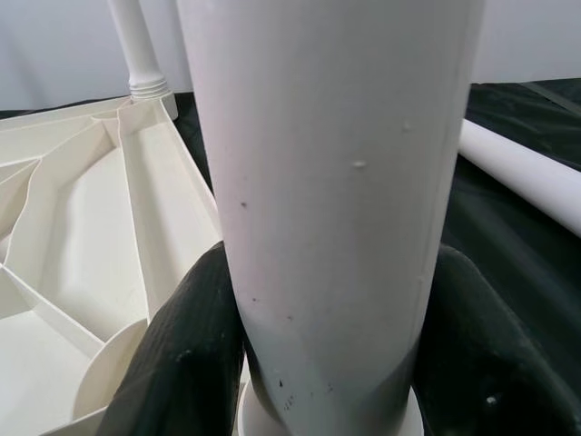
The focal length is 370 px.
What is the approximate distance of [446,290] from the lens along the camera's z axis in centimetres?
6.3

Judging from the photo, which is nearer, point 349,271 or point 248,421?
point 349,271

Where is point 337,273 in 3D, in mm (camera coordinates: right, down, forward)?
(7, 9, 53)

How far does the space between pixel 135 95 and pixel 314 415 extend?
0.514m

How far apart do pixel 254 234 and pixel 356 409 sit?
3.7 cm

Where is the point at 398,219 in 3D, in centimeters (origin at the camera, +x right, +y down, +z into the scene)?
(1.5, 0.1, 5.2)

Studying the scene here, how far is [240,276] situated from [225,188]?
1.5 centimetres

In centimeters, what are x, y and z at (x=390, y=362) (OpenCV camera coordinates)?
(1.7, 2.5, 6.1)

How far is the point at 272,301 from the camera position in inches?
2.23

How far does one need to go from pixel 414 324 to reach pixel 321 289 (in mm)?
19

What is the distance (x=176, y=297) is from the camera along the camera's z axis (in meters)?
0.066

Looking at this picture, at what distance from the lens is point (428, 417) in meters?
0.067

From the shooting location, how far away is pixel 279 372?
2.52 inches

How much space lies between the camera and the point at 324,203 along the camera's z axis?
5.0cm

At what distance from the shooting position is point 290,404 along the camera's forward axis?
67 millimetres

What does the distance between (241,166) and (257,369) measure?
40 millimetres

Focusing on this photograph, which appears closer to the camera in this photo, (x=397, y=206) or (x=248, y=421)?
(x=397, y=206)

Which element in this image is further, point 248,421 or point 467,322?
point 248,421

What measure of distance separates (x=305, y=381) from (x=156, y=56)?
20.99 inches

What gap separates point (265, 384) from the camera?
6.9 centimetres

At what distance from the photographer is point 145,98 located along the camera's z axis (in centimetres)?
49.1
